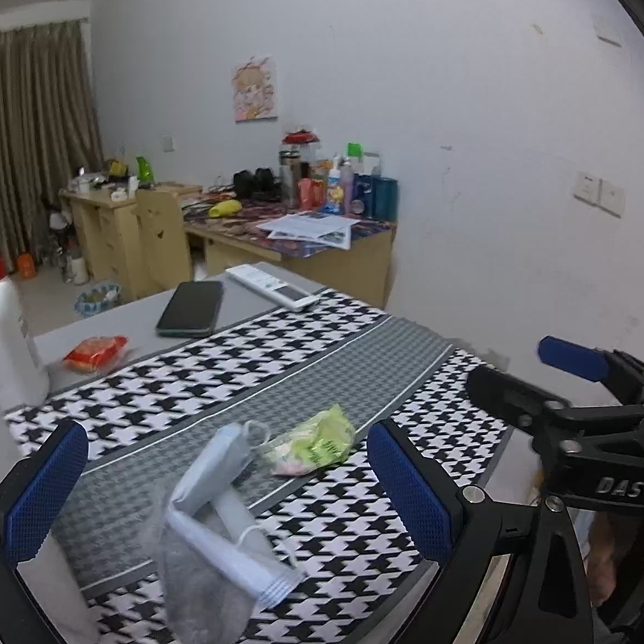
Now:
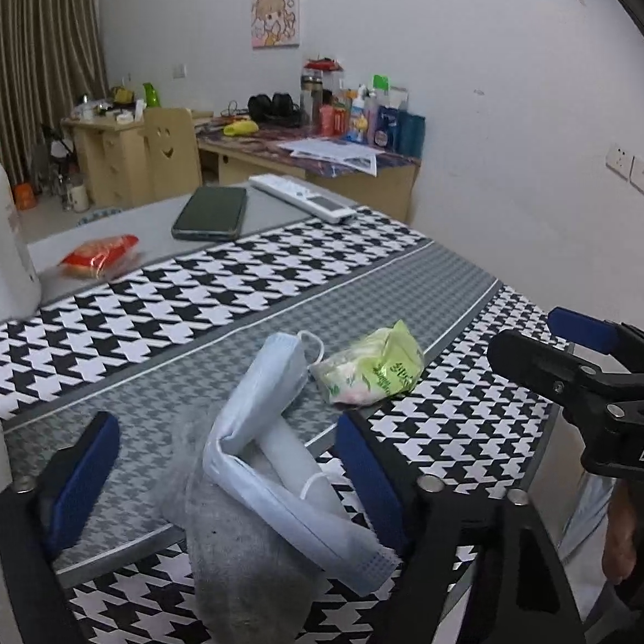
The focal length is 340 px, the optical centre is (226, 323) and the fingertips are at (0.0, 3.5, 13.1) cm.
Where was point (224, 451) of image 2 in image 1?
[178, 510]
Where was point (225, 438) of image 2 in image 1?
[176, 501]
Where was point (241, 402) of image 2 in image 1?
[191, 477]
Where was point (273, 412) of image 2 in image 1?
[221, 483]
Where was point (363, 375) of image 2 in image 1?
[297, 453]
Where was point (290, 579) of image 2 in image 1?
[230, 600]
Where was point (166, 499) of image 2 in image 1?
[146, 542]
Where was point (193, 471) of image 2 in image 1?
[163, 523]
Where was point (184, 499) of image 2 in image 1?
[157, 542]
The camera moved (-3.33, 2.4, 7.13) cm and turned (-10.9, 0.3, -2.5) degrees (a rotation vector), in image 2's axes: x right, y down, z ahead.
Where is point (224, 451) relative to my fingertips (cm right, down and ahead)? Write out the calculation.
Match in image 1: (178, 510)
Lens distortion: too large to triangulate
Depth by eye ≈ 12.5 cm
Right of the camera ≈ -0.1 cm
Down from the camera ≈ 5.0 cm
Offset = (right, down, depth) - fingertips = (-0.1, 5.0, 12.5) - (0.0, 3.5, 13.1) = (-0.1, 1.5, -0.6) cm
Is that point where the fingertips would close? maybe
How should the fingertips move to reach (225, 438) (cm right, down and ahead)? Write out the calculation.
Match in image 1: (176, 501)
Lens distortion: too large to triangulate
Depth by eye ≈ 12.5 cm
Right of the camera ≈ 0.0 cm
Down from the camera ≈ 4.4 cm
Offset = (right, down, depth) - fingertips = (0.0, 4.4, 12.5) - (0.0, 3.5, 13.1) = (0.0, 0.9, -0.6) cm
Is that point where the fingertips would close? yes
